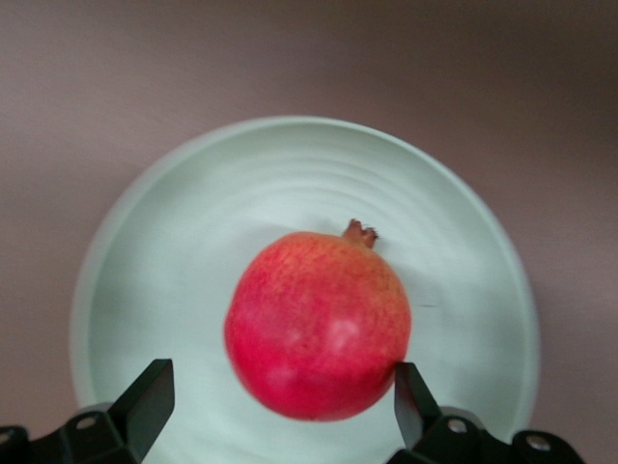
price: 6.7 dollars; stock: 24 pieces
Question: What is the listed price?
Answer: 6.7 dollars

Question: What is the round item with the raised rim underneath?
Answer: under the red fruit

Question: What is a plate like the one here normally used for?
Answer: serving or holding food

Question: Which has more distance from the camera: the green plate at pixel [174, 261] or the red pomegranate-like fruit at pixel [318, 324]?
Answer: green plate

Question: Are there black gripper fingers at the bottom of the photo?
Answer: Yes, two black gripper fingers are visible at the bottom.

